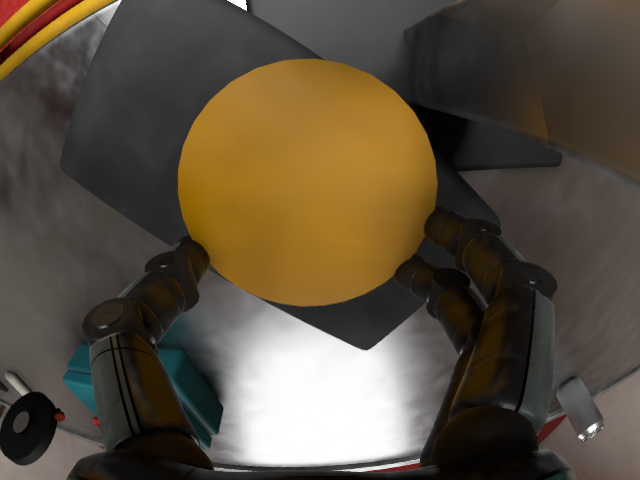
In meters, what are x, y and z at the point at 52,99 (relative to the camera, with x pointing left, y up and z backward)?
(0.271, 0.142, -0.195)

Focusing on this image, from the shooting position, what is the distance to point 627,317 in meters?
0.380

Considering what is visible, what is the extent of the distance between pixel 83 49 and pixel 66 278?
0.947 ft

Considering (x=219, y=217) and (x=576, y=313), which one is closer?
(x=219, y=217)

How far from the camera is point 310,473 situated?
0.109 feet

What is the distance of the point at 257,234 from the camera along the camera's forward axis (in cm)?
11.9

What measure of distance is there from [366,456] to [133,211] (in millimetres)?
674

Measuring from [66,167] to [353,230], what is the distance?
0.772ft

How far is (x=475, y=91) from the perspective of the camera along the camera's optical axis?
105 millimetres

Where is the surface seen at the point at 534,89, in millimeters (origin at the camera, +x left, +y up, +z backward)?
(-66, 46, -68)

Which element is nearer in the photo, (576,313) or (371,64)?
(371,64)

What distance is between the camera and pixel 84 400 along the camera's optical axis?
313 millimetres

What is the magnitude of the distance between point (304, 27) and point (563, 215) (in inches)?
12.97

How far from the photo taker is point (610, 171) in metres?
0.046

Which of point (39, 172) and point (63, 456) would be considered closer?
point (39, 172)

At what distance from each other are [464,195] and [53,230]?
43.8 cm

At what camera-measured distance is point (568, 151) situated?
2.40 inches

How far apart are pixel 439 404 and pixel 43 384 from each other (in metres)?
0.931

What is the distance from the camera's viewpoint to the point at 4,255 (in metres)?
0.285

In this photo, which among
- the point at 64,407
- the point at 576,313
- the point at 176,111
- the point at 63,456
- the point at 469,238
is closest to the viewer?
the point at 469,238

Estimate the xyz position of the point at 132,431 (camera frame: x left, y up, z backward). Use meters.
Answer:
(0.036, -0.037, -0.041)

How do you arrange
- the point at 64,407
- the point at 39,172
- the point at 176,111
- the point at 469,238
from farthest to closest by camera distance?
the point at 64,407 > the point at 39,172 > the point at 176,111 > the point at 469,238

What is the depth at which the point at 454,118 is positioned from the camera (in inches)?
8.22
